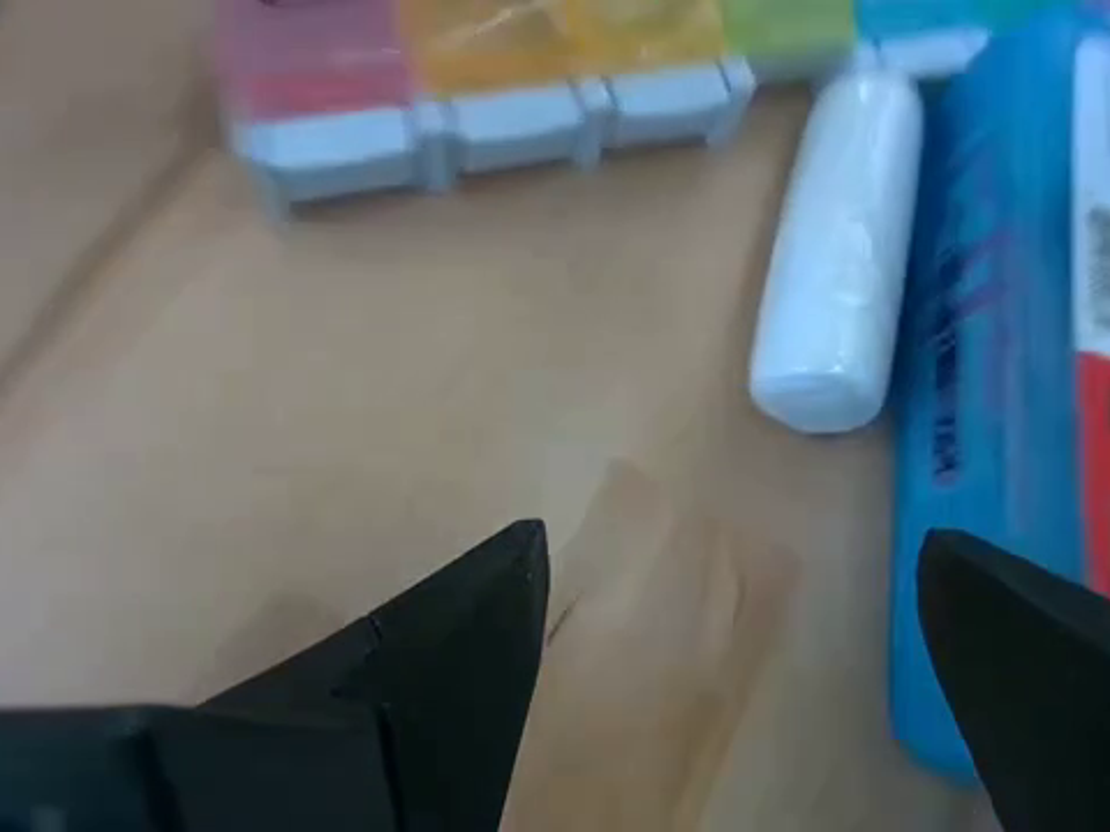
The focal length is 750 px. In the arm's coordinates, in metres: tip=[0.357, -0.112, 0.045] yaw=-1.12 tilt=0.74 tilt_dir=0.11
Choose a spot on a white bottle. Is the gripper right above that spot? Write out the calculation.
White bottle: at (835, 278)
Spot straight below the gripper: (665, 584)
Gap right in the picture ≈ 0.027 m
Gap up in the picture ≈ 0.057 m
Picture right, in the arm's axes = (cos(yaw), sin(yaw)) = (cos(-1.12), sin(-1.12)) = (0.436, -0.900)
Picture up, in the arm's axes = (-sin(yaw), cos(yaw)) = (0.900, 0.436)
Move = gap right · picture right + gap up · picture up = 0.027 · (0.436, -0.900) + 0.057 · (0.900, 0.436) = (0.063, 0.001) m
Goal = tip + move = (0.357, -0.112) + (0.063, 0.001) = (0.420, -0.111) m
Length of the move = √(0.063² + 0.001²) = 0.063 m
Lined up (within 0.02 m)? 0.063 ≥ 0.02, so no
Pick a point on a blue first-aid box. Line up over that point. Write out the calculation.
Blue first-aid box: at (1104, 119)
Spot straight below the gripper: (665, 584)
Gap right in the picture ≈ 0.072 m
Gap up in the picture ≈ 0.085 m
Picture right, in the arm's axes = (cos(yaw), sin(yaw)) = (cos(-1.12), sin(-1.12)) = (0.436, -0.900)
Picture up, in the arm's axes = (-sin(yaw), cos(yaw)) = (0.900, 0.436)
Move = gap right · picture right + gap up · picture up = 0.072 · (0.436, -0.900) + 0.085 · (0.900, 0.436) = (0.108, -0.028) m
Goal = tip + move = (0.357, -0.112) + (0.108, -0.028) = (0.465, -0.140) m
Length of the move = √(0.108² + (-0.028)²) = 0.112 m
Lined up already (within 0.02 m)? 0.112 ≥ 0.02, so no
